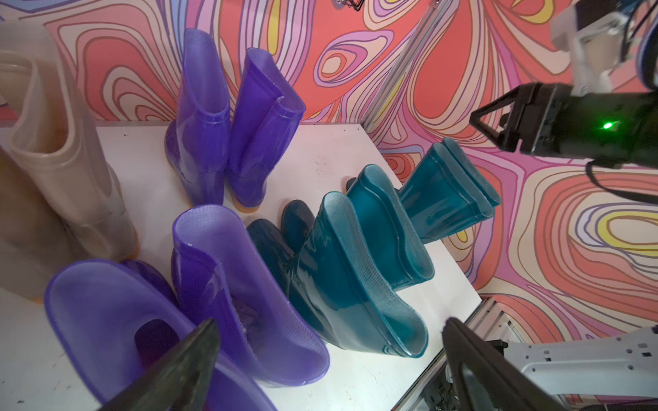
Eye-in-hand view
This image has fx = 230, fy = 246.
Query: Between the spot at pixel (x=93, y=92) and the spot at pixel (x=77, y=217), what's closest to the camera?
Result: The spot at pixel (x=77, y=217).
Query: What's the straight distance from the spot at pixel (x=433, y=214) over to the spot at pixel (x=248, y=166)?
Result: 36.9cm.
Query: What is the distance between the spot at pixel (x=77, y=217) and the spot at pixel (x=304, y=326), measured point to point?
Result: 25.2cm.
Query: Taking depth into account, what's the distance between the spot at pixel (x=73, y=217) and the spot at pixel (x=93, y=92)?
Result: 38.4cm.
Query: How far into the scene is the spot at pixel (x=73, y=217), counting from the camera?
Result: 23.1cm.
Query: farther from camera: the spot at pixel (x=248, y=166) or the spot at pixel (x=304, y=326)?
Result: The spot at pixel (x=248, y=166).
